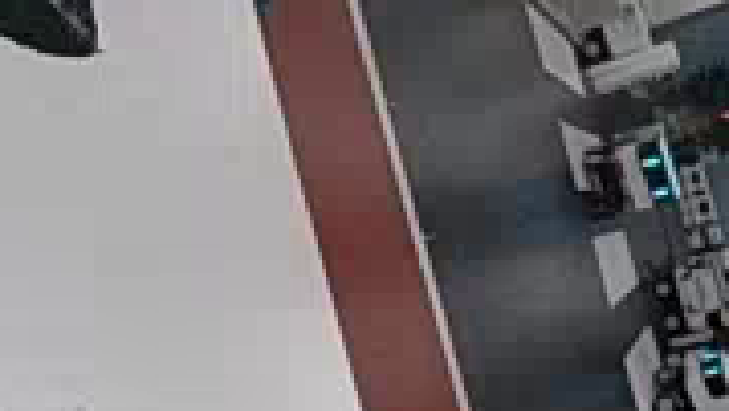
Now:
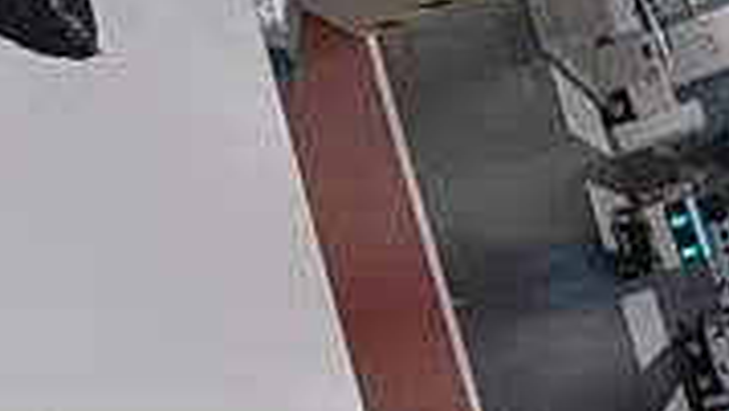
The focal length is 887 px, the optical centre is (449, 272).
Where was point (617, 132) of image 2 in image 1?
[591, 71]
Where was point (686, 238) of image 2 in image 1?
[657, 179]
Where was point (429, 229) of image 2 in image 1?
[402, 164]
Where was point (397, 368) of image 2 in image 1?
[368, 300]
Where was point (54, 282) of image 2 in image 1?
[48, 175]
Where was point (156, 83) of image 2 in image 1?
out of view
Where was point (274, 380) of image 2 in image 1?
[252, 280]
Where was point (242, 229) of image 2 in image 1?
[221, 138]
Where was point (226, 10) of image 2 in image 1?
out of view
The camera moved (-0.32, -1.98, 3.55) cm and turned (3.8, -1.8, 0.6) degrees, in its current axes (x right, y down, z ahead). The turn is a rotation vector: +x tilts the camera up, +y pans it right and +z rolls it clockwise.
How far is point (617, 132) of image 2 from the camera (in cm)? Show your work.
In image 1: (591, 71)
Lens distortion: small
Corrected for the turn = (591, 71) rotated by (-3.8, 1.8, -0.6) degrees = (616, 130)
Parallax in y = 130 - 132 = -2 px, too small to triangulate
Depth: about 911.0 cm
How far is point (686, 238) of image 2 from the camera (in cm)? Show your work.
In image 1: (657, 179)
Lens distortion: small
Corrected for the turn = (657, 179) rotated by (-3.8, 1.8, -0.6) degrees = (685, 235)
Parallax in y = 235 - 238 = -3 px, too small to triangulate
Depth: about 703.9 cm
